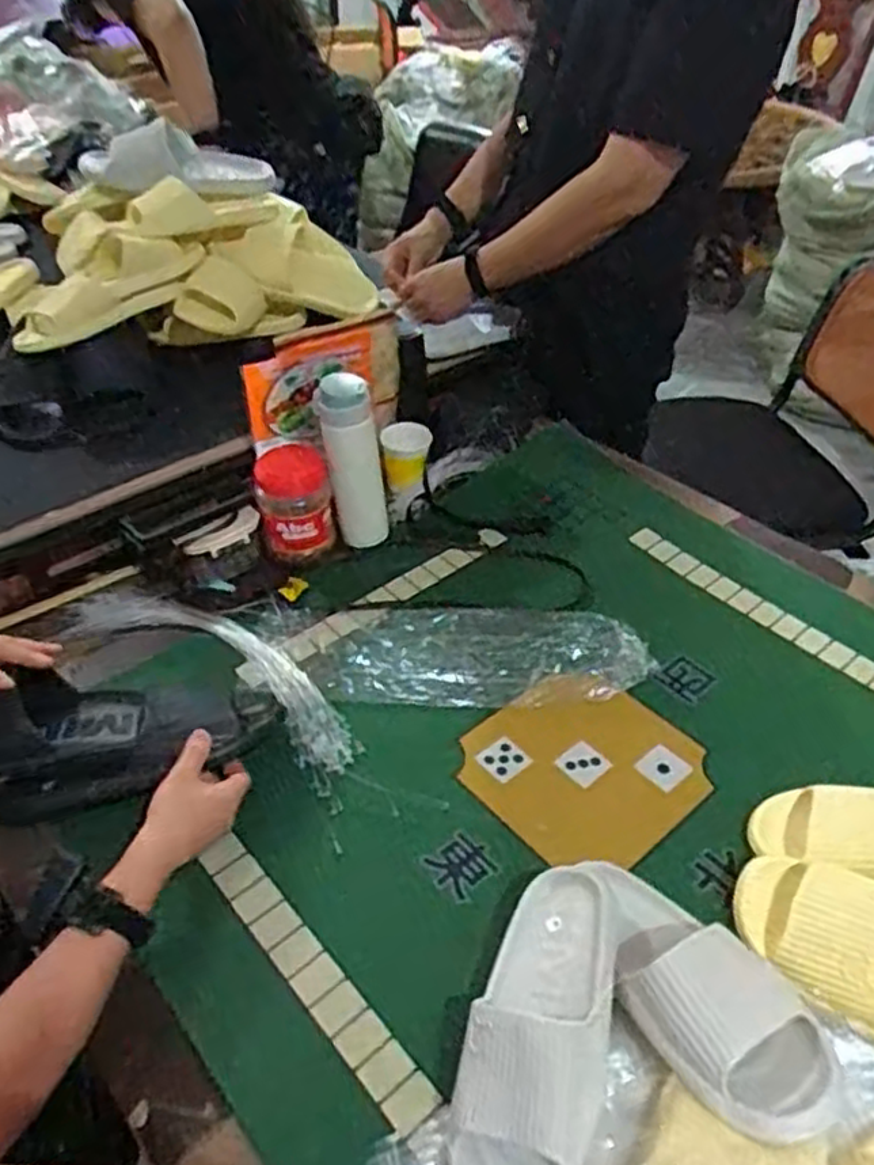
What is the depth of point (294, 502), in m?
1.062
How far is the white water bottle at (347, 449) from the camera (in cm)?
108.0
